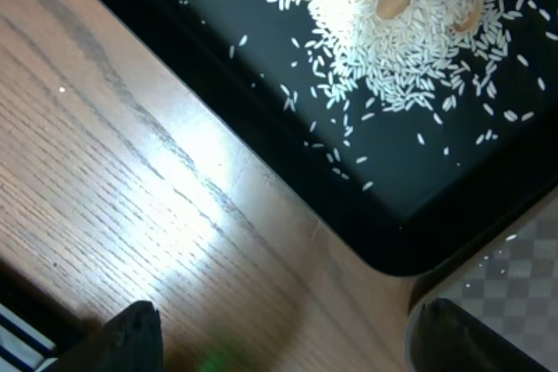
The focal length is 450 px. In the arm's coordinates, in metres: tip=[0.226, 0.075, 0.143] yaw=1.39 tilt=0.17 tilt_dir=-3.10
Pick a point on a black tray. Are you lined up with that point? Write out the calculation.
Black tray: pixel (442, 199)
Spot straight below the gripper: (296, 146)
Offset right in the image ≈ 0.079 m
Offset up in the image ≈ -0.027 m
Image right, in the arm's axes = (cos(yaw), sin(yaw)) = (cos(1.39), sin(1.39)) = (0.180, 0.984)
Image up, in the arm's axes = (-sin(yaw), cos(yaw)) = (-0.984, 0.180)
Move = offset right * image right + offset up * image up = 0.079 * (0.180, 0.984) + (-0.027) * (-0.984, 0.180) = (0.041, 0.073) m
Goal = tip + move = (0.226, 0.075) + (0.041, 0.073) = (0.267, 0.148) m
Length of the move = sqrt(0.041^2 + 0.073^2) = 0.084 m
Lined up (within 0.02 m)? 0.084 >= 0.02, so no
